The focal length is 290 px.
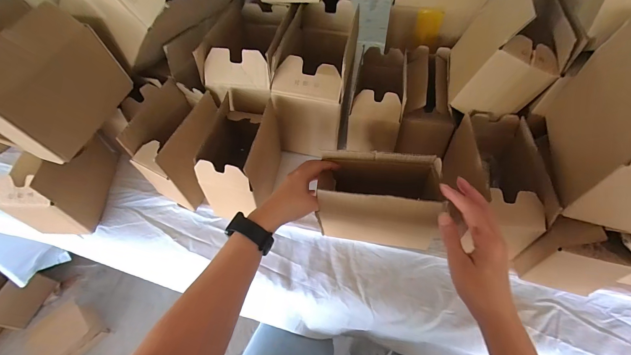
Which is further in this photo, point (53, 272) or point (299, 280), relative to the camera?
point (53, 272)

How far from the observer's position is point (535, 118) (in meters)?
0.458

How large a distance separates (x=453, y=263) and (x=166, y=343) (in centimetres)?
30.5

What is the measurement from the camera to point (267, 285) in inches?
19.61

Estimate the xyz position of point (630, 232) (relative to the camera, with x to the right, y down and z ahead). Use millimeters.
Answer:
(382, 67, 355)

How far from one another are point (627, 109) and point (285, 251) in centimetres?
48.3

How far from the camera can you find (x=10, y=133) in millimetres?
427

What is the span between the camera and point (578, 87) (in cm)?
38.1

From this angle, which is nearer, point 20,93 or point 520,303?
point 20,93

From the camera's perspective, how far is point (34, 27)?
41.3 centimetres

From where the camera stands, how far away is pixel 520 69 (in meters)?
0.409

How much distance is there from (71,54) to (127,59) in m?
0.080

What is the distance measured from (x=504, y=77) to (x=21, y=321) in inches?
64.03

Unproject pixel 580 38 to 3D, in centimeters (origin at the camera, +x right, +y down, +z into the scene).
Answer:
(33.9, -17.7, 37.3)

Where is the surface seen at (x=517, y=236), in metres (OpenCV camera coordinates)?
(0.332, 0.097, 0.480)

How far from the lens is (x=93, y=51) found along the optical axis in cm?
51.5

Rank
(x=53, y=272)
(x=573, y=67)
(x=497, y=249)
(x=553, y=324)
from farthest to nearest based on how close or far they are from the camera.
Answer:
(x=53, y=272) → (x=553, y=324) → (x=573, y=67) → (x=497, y=249)

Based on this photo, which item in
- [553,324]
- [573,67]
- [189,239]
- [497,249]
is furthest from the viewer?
[189,239]

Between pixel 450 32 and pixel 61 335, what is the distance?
1492mm

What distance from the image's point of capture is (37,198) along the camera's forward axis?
458 millimetres

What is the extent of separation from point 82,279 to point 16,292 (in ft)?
0.601

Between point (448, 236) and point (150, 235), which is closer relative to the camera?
point (448, 236)

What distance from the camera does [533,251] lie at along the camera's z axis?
1.398 feet
